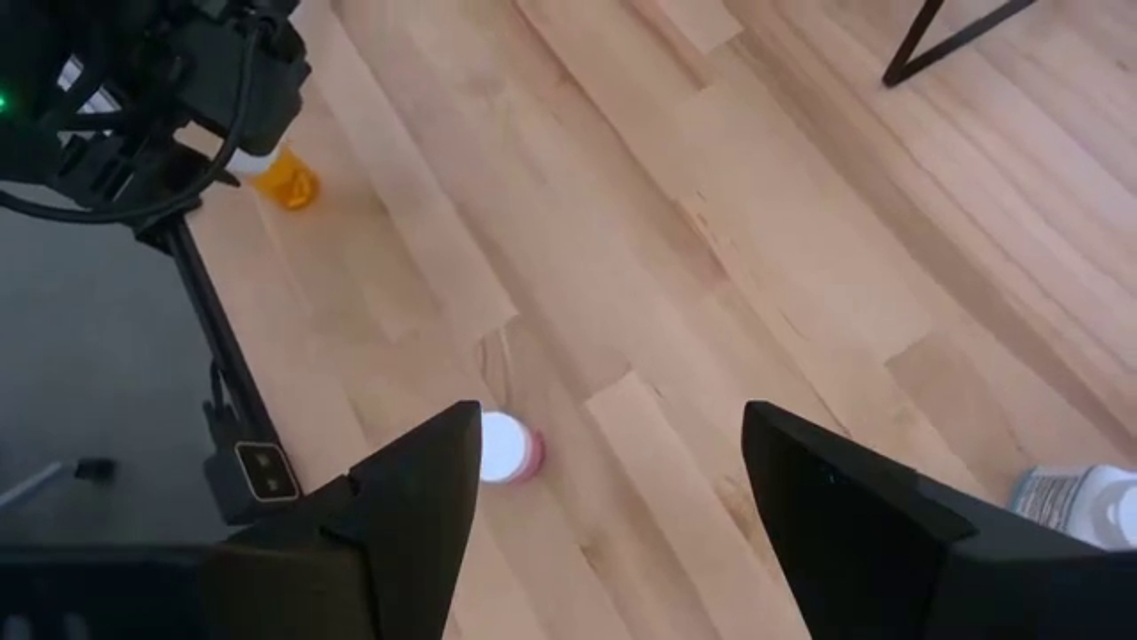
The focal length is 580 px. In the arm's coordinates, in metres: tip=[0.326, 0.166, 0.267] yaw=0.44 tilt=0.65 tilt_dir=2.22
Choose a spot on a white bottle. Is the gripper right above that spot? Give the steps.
White bottle: at (1075, 498)
Spot straight below the gripper: (650, 469)
Offset right in the image ~ 0.218 m
Offset up in the image ~ -0.018 m
Image right, in the arm's axes = (cos(yaw), sin(yaw)) = (cos(0.44), sin(0.44)) = (0.905, 0.426)
Image up, in the arm's axes = (-sin(yaw), cos(yaw)) = (-0.426, 0.905)
Move = offset right * image right + offset up * image up = 0.218 * (0.905, 0.426) + (-0.018) * (-0.426, 0.905) = (0.205, 0.077) m
Goal = tip + move = (0.326, 0.166) + (0.205, 0.077) = (0.531, 0.243) m
Distance to move = sqrt(0.205**2 + 0.077**2) = 0.219 m
Lined up (within 0.02 m)? 0.219 >= 0.02, so no
